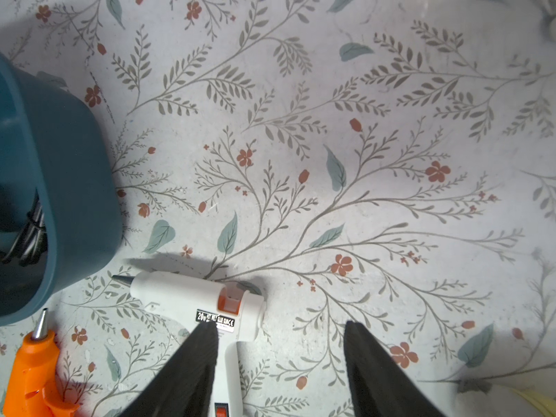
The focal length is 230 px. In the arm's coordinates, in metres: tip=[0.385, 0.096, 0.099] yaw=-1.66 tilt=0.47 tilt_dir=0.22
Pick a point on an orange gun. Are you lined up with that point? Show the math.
Orange gun: pixel (33, 398)
Spot straight below the gripper: (298, 271)
Error right in the picture ≈ -0.229 m
Error up in the picture ≈ -0.111 m
Picture right, in the arm's axes = (cos(yaw), sin(yaw)) = (cos(-1.66), sin(-1.66)) = (-0.089, -0.996)
Picture up, in the arm's axes = (-sin(yaw), cos(yaw)) = (0.996, -0.089)
Move = error right × picture right + error up × picture up = -0.229 × (-0.089, -0.996) + (-0.111) × (0.996, -0.089) = (-0.090, 0.238) m
Target = tip + move = (0.385, 0.096) + (-0.090, 0.238) = (0.295, 0.334) m
Length of the move = √((-0.090)² + 0.238²) = 0.254 m
Lined up (within 0.02 m)? 0.254 ≥ 0.02, so no
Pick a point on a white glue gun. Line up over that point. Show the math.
White glue gun: pixel (190, 300)
Spot straight below the gripper: (298, 271)
Error right in the picture ≈ -0.078 m
Error up in the picture ≈ -0.018 m
Picture right, in the arm's axes = (cos(yaw), sin(yaw)) = (cos(-1.66), sin(-1.66)) = (-0.089, -0.996)
Picture up, in the arm's axes = (-sin(yaw), cos(yaw)) = (0.996, -0.089)
Move = error right × picture right + error up × picture up = -0.078 × (-0.089, -0.996) + (-0.018) × (0.996, -0.089) = (-0.011, 0.079) m
Target = tip + move = (0.385, 0.096) + (-0.011, 0.079) = (0.374, 0.175) m
Length of the move = √((-0.011)² + 0.079²) = 0.080 m
Lined up before moving (within 0.02 m)? 0.080 ≥ 0.02, so no
